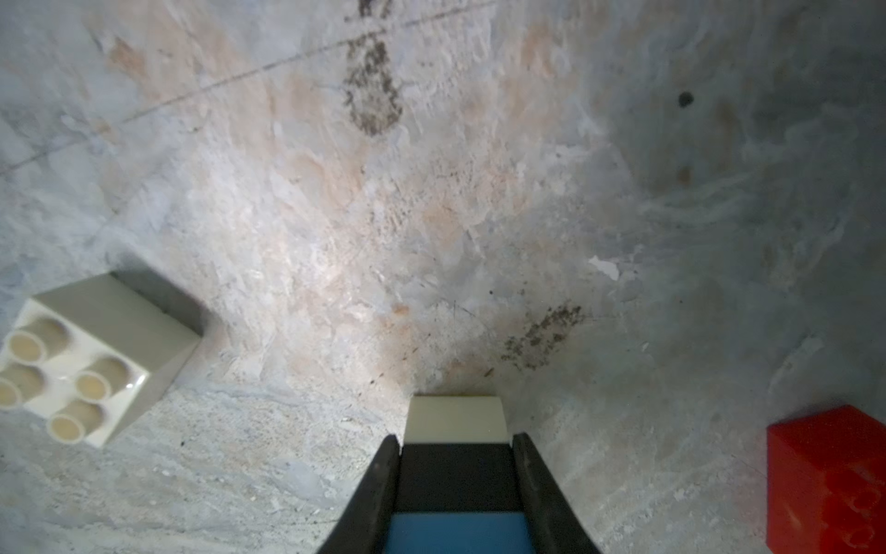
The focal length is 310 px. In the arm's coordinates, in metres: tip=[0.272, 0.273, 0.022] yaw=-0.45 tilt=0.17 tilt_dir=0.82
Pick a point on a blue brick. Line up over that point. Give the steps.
Blue brick: at (457, 532)
Spot straight below the gripper: (451, 408)
Gap right in the image ≈ -0.001 m
Gap up in the image ≈ 0.006 m (as if seen from straight overhead; perspective puts the point's pixel below the landing spot)
Image right, in the arm's axes = (cos(yaw), sin(yaw)) = (cos(-0.45), sin(-0.45)) = (0.900, -0.435)
Image up, in the arm's axes = (-sin(yaw), cos(yaw)) = (0.435, 0.900)
Move = gap right * image right + gap up * image up = -0.001 * (0.900, -0.435) + 0.006 * (0.435, 0.900) = (0.002, 0.006) m
New position = tip + move = (0.272, 0.273) + (0.002, 0.006) = (0.274, 0.279) m
Length of the move = sqrt(0.002^2 + 0.006^2) = 0.006 m
Lined up before the move (within 0.02 m)? 0.006 < 0.02, so yes
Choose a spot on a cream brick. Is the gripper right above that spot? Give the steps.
Cream brick: at (455, 416)
Spot straight below the gripper: (451, 408)
Gap right in the image ≈ 0.001 m
Gap up in the image ≈ 0.006 m (as if seen from straight overhead; perspective puts the point's pixel below the landing spot)
Image right, in the arm's axes = (cos(yaw), sin(yaw)) = (cos(-0.45), sin(-0.45)) = (0.900, -0.435)
Image up, in the arm's axes = (-sin(yaw), cos(yaw)) = (0.435, 0.900)
Move = gap right * image right + gap up * image up = 0.001 * (0.900, -0.435) + 0.006 * (0.435, 0.900) = (0.004, 0.005) m
New position = tip + move = (0.272, 0.273) + (0.004, 0.005) = (0.276, 0.278) m
Length of the move = sqrt(0.004^2 + 0.005^2) = 0.006 m
Lined up (within 0.02 m)? 0.006 < 0.02, so yes
